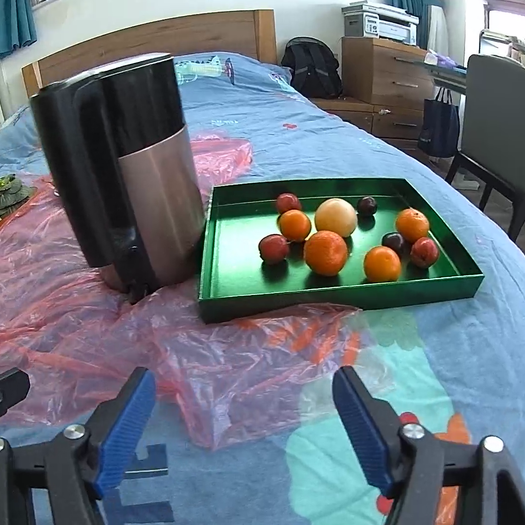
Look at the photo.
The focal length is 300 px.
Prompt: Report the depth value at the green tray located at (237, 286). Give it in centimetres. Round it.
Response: approximately 31cm

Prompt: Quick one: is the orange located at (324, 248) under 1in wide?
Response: no

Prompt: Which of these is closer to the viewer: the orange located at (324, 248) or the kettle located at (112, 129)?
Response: the kettle

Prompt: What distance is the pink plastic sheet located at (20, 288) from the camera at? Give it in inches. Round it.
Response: approximately 13in

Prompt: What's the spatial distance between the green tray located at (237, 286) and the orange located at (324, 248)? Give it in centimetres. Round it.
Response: approximately 10cm

